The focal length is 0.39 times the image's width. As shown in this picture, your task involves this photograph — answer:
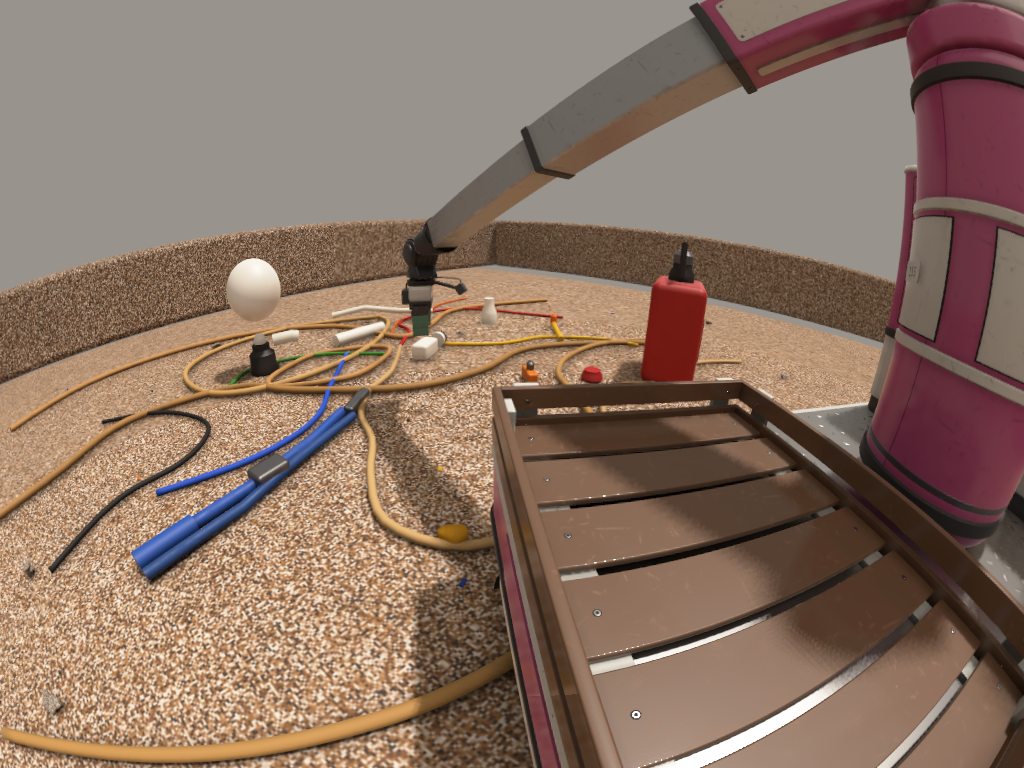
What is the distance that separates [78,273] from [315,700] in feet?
9.251

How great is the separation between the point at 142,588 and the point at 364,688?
42.4 centimetres

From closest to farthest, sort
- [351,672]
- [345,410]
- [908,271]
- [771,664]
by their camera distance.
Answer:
[771,664] → [908,271] → [351,672] → [345,410]

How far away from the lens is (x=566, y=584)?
23.1 cm

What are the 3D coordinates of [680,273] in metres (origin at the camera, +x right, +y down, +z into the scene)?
(0.522, -0.343, 1.127)

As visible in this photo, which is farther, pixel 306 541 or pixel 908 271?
pixel 306 541

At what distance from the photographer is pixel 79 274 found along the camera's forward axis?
1.319 meters

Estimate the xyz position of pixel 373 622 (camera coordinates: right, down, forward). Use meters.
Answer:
(-0.185, 0.319, 0.444)

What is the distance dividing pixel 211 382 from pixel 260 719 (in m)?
1.237

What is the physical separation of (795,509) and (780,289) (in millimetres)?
3390

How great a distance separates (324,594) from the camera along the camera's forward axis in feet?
1.554

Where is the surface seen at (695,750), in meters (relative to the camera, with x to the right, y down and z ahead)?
(0.089, 0.178, 0.120)

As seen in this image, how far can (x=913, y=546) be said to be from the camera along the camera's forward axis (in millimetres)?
224

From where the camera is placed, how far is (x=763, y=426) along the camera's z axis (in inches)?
16.37

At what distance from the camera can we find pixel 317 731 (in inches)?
10.61

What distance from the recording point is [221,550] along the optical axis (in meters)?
0.506

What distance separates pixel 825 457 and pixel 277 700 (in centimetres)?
66.7

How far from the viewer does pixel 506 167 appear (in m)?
0.603

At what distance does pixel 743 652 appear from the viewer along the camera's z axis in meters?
0.168

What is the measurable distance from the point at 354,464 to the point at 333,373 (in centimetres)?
58.3

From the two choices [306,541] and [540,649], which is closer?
[540,649]

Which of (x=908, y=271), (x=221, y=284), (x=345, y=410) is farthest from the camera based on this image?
(x=221, y=284)

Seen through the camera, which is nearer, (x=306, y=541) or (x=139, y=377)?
(x=306, y=541)
